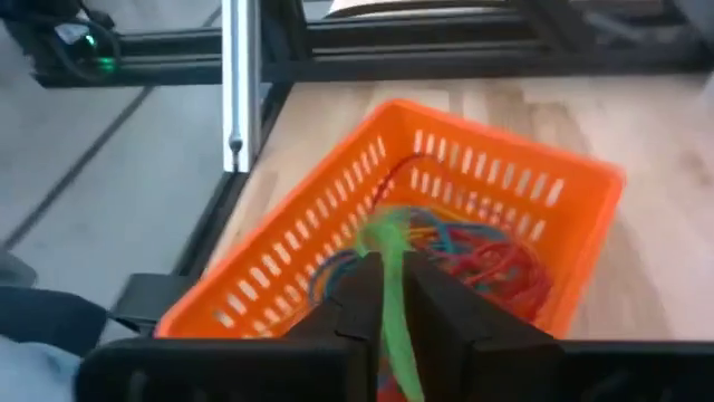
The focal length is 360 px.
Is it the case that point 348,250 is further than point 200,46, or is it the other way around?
point 200,46

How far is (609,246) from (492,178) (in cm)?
7.2

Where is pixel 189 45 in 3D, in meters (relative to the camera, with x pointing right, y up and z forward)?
(-0.165, 0.155, 0.350)

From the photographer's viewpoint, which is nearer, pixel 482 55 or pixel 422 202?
pixel 422 202

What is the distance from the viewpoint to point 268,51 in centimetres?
29.3

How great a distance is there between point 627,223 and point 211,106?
12.26 inches

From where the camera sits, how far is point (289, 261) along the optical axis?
0.166 meters

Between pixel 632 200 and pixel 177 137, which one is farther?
pixel 177 137

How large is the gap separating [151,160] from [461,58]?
0.831ft

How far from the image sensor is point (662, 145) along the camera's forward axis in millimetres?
217

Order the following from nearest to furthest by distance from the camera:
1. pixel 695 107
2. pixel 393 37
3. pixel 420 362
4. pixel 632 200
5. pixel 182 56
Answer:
pixel 420 362 → pixel 632 200 → pixel 695 107 → pixel 393 37 → pixel 182 56

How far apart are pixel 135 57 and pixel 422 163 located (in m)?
0.324

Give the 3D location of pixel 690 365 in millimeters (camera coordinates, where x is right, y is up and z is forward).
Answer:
(33, -16, 36)

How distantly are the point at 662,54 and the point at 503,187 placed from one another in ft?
0.608

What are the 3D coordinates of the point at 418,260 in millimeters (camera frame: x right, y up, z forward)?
(17, -16, 100)

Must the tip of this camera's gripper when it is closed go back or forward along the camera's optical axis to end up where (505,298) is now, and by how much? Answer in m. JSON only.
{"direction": "forward", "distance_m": 0.045}

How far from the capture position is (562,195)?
15.5 centimetres

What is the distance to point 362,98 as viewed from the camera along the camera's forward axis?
11.42 inches

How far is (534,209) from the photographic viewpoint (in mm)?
167

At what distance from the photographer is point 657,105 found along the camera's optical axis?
23.9cm

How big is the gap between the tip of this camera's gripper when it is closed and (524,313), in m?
0.073

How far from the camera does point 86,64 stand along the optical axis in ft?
1.156

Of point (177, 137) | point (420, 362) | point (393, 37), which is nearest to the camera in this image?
point (420, 362)

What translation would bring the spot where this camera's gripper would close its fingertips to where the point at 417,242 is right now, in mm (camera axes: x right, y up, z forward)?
(18, 0, 67)

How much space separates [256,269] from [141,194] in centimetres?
15.9

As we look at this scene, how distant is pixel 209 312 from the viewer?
0.452ft

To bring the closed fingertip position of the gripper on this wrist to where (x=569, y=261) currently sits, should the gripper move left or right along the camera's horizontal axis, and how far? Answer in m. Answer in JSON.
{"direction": "right", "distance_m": 0.069}
